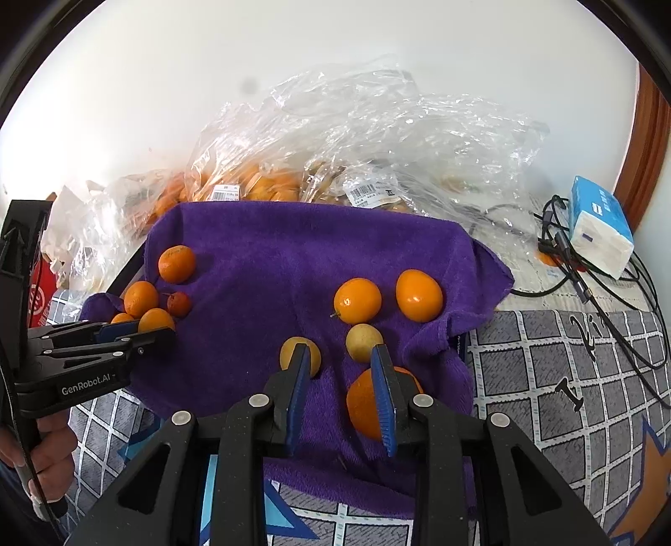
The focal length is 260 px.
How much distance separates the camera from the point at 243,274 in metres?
0.225

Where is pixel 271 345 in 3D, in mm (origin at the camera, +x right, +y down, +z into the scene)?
(-50, 43, 179)

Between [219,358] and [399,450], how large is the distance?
0.511ft

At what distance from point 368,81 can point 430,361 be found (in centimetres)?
30.7

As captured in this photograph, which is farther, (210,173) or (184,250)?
(210,173)

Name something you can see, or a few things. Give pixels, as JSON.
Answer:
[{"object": "grey checked cloth", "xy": [565, 378]}, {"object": "big orange", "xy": [369, 403]}, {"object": "yellow-brown fruit", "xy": [287, 353]}]

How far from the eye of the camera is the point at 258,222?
0.249 metres

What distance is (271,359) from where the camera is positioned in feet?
0.564

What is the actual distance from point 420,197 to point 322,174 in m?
0.106

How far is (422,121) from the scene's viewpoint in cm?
22.0

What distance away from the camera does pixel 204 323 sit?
194 mm

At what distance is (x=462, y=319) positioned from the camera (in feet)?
0.456

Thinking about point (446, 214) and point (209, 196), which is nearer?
point (446, 214)

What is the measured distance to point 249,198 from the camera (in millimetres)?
270

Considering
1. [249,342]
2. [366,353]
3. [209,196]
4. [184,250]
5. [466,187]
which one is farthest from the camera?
[209,196]

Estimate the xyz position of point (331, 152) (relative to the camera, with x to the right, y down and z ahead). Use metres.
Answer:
(-0.010, -0.153, 0.269)

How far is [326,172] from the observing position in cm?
25.7

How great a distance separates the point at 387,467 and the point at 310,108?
0.351 meters
